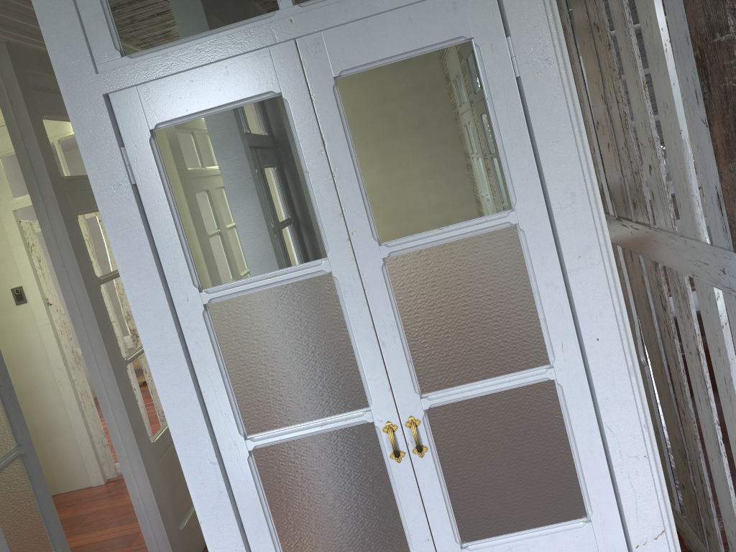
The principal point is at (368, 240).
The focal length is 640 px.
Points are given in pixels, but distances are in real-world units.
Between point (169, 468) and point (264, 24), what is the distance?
8.78 ft

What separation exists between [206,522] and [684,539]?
196 centimetres

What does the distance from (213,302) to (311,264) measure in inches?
11.5

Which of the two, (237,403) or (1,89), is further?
(1,89)

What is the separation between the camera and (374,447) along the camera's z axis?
1764mm

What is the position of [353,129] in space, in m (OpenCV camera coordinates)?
(-0.04, -0.29, 1.65)

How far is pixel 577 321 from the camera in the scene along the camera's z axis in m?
1.67

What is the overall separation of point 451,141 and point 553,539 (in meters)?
1.12

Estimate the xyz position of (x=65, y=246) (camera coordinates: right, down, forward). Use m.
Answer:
(-1.41, 0.03, 2.96)

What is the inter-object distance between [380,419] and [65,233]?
195 cm

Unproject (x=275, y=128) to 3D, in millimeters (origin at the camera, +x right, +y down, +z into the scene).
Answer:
(-241, -293, 1661)

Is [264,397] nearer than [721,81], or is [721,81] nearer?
[721,81]

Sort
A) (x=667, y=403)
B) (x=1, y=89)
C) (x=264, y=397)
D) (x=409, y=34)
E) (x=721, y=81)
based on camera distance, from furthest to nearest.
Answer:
(x=1, y=89) > (x=667, y=403) > (x=264, y=397) > (x=409, y=34) > (x=721, y=81)

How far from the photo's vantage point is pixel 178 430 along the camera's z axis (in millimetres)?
1763

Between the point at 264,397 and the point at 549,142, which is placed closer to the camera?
the point at 549,142

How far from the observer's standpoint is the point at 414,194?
1663 mm

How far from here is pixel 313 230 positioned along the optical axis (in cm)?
169

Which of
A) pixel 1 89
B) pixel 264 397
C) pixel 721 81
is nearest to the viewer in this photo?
pixel 721 81

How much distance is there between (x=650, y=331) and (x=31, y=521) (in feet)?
7.69

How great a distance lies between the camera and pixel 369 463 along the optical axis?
1.77 meters

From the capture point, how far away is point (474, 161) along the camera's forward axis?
5.39ft

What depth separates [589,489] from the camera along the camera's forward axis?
173 centimetres

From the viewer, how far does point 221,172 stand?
1685 mm
